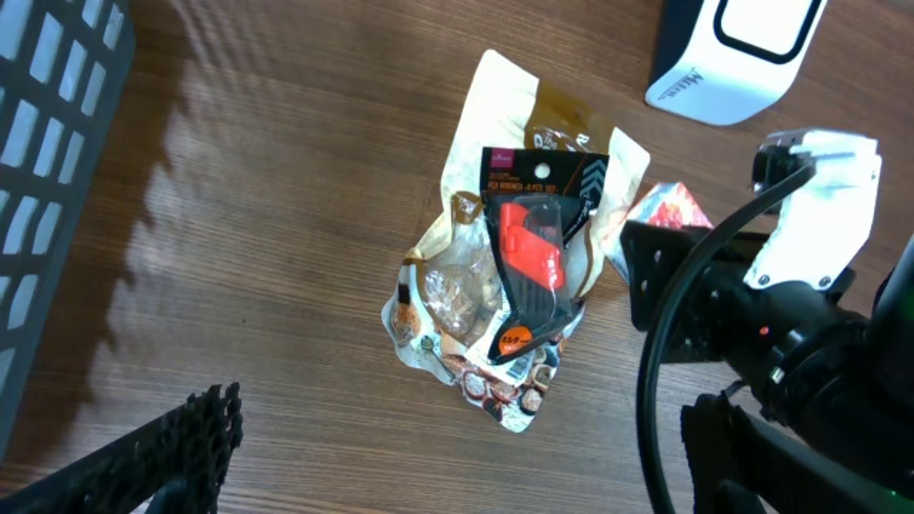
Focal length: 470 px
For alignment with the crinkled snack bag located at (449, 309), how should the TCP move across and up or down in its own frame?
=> Left: 0.2 in, down: 3.3 in.
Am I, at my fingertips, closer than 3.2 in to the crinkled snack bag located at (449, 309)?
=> No.
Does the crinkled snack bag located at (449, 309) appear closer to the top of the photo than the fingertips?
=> Yes.
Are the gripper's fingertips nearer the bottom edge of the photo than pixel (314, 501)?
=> No.
